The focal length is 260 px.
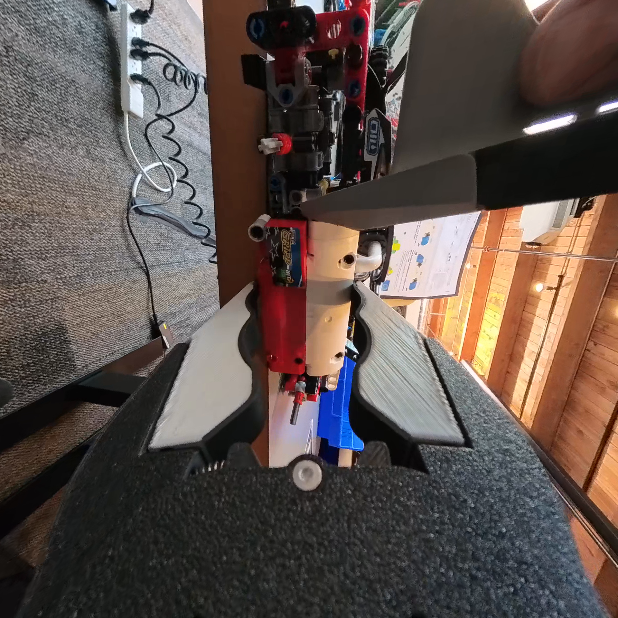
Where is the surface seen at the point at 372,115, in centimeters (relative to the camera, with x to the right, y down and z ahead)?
(2.5, -7.6, 10.1)

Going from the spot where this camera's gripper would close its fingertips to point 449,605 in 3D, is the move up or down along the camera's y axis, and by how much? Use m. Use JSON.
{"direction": "down", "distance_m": 0.057}

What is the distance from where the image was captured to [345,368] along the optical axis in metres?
0.558

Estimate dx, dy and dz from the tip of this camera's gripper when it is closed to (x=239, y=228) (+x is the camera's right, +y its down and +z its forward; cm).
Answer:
(-3.8, -3.1, -0.8)

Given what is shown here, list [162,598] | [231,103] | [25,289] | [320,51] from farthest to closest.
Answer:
[25,289], [231,103], [320,51], [162,598]

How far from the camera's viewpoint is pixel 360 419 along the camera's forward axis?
0.241 ft

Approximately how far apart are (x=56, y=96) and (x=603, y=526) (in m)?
4.360

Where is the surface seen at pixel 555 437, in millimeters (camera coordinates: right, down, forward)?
(3241, 1687, 3410)

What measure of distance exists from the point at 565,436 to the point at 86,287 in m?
4.900

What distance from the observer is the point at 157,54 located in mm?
760

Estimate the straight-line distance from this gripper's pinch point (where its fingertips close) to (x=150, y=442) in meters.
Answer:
0.109

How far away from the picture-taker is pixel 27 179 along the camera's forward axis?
1.869 feet

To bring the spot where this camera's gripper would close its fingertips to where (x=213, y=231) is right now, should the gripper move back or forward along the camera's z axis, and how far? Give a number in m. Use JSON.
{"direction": "forward", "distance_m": 1.156}

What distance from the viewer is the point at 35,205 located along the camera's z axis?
1.926ft

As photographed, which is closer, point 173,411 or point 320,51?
point 173,411

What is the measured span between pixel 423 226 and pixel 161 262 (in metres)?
0.915

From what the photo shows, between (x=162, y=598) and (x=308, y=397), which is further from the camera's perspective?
(x=308, y=397)

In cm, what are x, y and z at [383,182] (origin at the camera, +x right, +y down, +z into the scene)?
(2.4, -4.0, 8.2)

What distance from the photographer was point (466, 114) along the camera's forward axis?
70mm

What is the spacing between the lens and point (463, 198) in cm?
7.1

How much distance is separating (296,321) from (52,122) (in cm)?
87.6

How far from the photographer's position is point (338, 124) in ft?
0.373

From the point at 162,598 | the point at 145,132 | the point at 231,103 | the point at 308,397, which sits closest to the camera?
the point at 162,598

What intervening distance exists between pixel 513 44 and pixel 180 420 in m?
0.122

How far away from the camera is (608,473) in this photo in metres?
2.697

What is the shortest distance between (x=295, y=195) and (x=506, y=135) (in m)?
0.078

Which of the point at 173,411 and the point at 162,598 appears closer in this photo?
the point at 162,598
